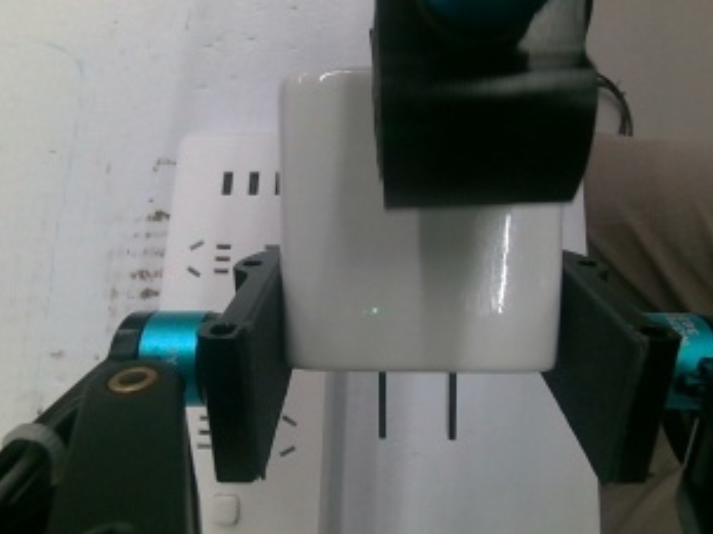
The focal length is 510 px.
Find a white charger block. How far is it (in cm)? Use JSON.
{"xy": [422, 288], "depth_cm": 9.3}
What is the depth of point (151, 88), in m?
0.313
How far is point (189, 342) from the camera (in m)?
0.085
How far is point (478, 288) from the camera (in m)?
0.092
